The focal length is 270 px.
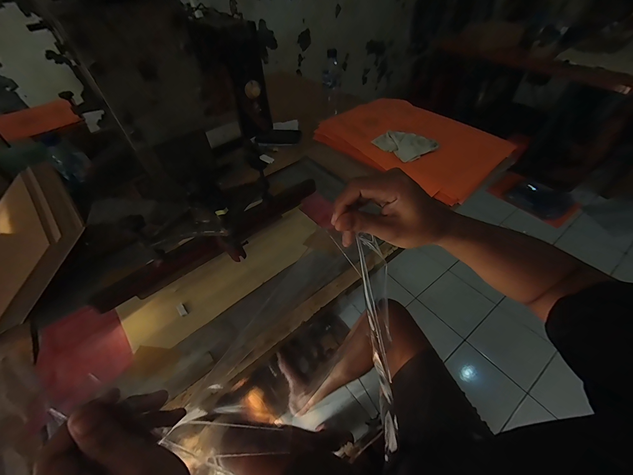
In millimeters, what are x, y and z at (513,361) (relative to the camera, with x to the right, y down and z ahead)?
(917, 576, 1257)

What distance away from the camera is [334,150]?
0.884 m

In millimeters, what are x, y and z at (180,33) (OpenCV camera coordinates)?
(-155, -233, 309)

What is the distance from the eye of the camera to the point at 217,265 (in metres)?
0.596

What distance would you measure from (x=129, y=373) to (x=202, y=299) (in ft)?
0.534

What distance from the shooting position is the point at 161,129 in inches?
13.99

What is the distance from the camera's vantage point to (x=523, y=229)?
80.16 inches

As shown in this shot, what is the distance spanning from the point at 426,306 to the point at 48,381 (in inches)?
58.38

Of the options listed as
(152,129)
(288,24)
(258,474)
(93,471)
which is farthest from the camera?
(288,24)

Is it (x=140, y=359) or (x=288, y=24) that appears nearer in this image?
(x=140, y=359)

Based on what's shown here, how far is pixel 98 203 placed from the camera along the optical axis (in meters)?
0.554

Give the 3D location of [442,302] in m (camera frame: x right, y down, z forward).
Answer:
(0.670, 0.344, 1.430)

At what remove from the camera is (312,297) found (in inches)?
21.33

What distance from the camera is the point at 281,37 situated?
1777mm

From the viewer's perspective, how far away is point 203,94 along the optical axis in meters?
0.360

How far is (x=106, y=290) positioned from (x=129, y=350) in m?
0.117

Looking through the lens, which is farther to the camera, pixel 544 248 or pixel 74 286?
pixel 74 286

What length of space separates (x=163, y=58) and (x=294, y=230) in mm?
411

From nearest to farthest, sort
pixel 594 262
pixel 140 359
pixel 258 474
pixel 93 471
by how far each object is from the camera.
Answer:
pixel 93 471, pixel 140 359, pixel 258 474, pixel 594 262

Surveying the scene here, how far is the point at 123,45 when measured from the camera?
0.288m

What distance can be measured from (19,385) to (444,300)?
4.999ft

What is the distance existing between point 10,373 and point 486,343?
5.364 feet

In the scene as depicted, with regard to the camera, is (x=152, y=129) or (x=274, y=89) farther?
(x=274, y=89)
